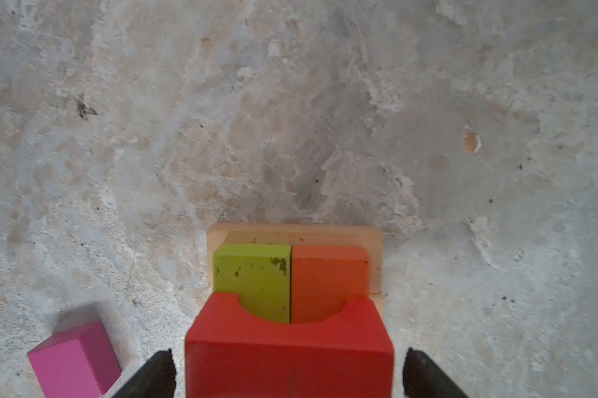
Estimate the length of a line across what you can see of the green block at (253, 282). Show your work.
Physical size ≈ 3.0 cm
Endpoints: (213, 281), (290, 283)
Size in pixels = √((290 − 213)² + (283 − 281)²) = 77 px
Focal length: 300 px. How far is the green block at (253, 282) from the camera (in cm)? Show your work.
Distance = focal length × physical size / size in pixels = 300 × 3.0 / 77 = 11.7 cm
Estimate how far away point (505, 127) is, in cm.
12.7
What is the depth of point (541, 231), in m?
0.13
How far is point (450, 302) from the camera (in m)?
0.14
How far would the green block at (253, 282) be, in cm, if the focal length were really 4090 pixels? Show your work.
Distance = focal length × physical size / size in pixels = 4090 × 3.0 / 77 = 159.4 cm
